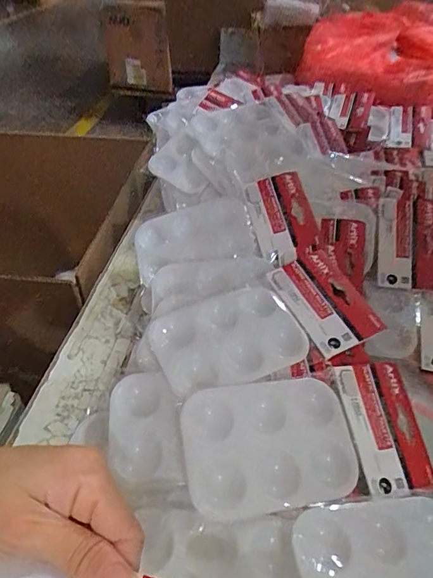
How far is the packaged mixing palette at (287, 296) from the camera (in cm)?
37.6
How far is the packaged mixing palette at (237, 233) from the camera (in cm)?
45.8
